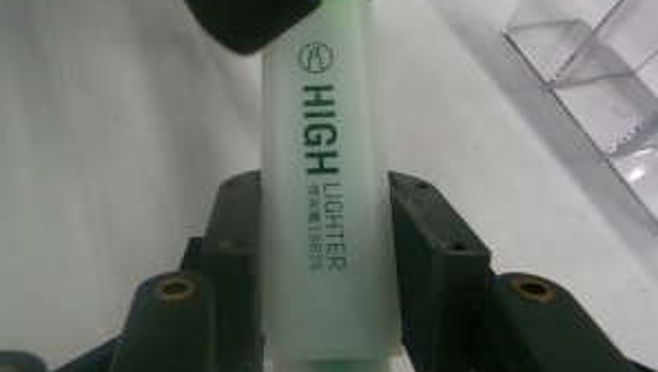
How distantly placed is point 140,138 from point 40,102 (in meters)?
0.041

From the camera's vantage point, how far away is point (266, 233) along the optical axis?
0.278 feet

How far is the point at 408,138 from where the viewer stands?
202 mm

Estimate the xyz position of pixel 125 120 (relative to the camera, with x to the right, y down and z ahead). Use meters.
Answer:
(-0.077, -0.025, 0.176)

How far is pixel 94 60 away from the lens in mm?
188

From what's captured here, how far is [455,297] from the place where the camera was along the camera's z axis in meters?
0.074

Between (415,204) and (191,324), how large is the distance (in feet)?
0.143

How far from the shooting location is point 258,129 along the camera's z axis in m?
0.187

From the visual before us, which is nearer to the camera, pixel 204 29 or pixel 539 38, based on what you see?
pixel 204 29

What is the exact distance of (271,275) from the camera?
83 mm

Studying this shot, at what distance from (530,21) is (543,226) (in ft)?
0.392

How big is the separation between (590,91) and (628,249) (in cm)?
8.3

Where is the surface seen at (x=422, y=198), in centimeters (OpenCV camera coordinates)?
(1.6, 0.2, 8.8)

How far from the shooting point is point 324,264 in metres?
0.083

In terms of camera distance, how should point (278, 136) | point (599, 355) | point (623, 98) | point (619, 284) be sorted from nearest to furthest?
point (599, 355) → point (278, 136) → point (619, 284) → point (623, 98)

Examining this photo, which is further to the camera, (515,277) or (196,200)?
(196,200)

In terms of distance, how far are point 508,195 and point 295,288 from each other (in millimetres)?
139

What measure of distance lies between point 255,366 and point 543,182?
16.8 cm

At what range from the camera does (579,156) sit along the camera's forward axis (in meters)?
0.219

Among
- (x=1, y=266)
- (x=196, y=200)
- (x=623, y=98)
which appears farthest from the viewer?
(x=623, y=98)

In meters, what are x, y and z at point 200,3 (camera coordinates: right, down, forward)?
(-0.023, -0.033, 0.085)

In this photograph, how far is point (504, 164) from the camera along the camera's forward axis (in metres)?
0.207

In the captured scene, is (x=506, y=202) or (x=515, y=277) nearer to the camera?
(x=515, y=277)
